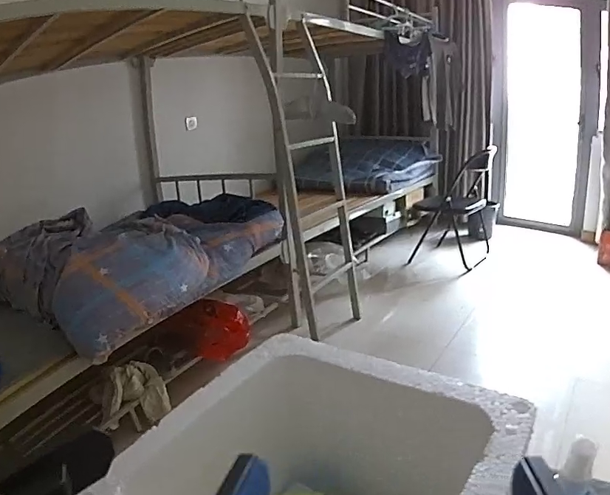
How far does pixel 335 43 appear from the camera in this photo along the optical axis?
2.632 m

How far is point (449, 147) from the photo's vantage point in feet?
11.194

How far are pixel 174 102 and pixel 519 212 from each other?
9.013 feet

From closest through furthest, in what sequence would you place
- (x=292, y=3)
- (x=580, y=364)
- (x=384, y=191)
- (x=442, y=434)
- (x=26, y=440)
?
(x=442, y=434), (x=26, y=440), (x=580, y=364), (x=384, y=191), (x=292, y=3)

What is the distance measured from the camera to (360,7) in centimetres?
246.5

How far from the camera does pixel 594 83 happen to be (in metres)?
2.808

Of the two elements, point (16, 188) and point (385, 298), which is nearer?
point (16, 188)

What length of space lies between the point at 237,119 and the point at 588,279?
8.300 ft

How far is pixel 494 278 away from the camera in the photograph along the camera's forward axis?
2538mm

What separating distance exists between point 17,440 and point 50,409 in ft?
0.706

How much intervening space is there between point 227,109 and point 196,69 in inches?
15.00

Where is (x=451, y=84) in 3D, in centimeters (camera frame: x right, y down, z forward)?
(106.4, -131.5, 324.6)

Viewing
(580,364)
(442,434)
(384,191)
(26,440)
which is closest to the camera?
(442,434)

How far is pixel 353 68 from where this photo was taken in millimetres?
3793

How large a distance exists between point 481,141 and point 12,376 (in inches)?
130.76

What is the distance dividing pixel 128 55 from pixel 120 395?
1.704m

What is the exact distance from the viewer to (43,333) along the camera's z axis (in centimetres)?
137.9

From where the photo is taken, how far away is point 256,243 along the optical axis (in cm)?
185.2

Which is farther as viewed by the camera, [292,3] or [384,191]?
[292,3]

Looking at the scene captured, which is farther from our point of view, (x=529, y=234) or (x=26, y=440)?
(x=529, y=234)

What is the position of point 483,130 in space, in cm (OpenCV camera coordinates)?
(132.3, -96.2, 325.0)

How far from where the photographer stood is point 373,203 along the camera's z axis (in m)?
2.732

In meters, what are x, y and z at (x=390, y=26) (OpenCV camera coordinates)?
(0.452, -1.399, 2.543)
